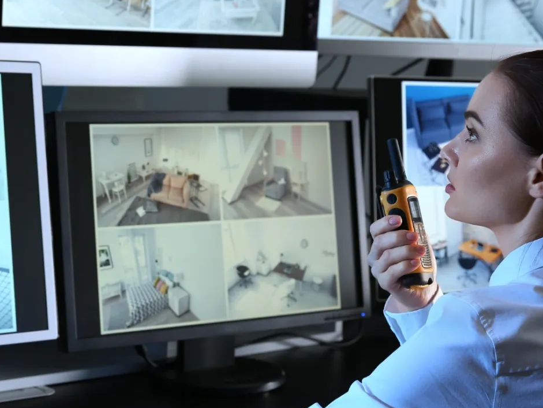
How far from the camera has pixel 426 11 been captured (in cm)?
192

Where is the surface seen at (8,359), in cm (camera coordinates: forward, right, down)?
(146, -40, 23)

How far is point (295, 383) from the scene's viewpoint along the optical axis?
1498mm

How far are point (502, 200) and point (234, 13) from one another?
781mm

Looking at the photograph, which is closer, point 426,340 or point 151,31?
point 426,340

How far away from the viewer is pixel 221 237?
1484 mm

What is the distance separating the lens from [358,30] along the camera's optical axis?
1.86 m

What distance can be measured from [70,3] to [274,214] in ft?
1.49

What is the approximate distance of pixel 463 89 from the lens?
1.78 m

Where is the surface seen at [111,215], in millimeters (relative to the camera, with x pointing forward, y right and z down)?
(1396, -229, 17)

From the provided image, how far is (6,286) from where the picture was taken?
126 centimetres

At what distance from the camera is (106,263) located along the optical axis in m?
1.38

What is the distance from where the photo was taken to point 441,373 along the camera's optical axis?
0.87 meters

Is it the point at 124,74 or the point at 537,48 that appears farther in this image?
the point at 537,48

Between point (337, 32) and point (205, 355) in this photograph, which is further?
point (337, 32)

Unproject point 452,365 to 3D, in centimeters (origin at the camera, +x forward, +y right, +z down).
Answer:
(86, 16, 14)

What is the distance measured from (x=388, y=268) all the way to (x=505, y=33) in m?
1.03

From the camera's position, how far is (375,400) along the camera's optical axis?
896 millimetres

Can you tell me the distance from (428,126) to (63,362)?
744 mm

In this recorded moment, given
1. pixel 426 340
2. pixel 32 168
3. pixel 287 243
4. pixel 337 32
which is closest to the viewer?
pixel 426 340

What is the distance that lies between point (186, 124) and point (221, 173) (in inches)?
3.6

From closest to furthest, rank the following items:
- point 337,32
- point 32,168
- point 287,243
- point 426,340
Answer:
point 426,340 → point 32,168 → point 287,243 → point 337,32

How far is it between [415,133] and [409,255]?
643 mm
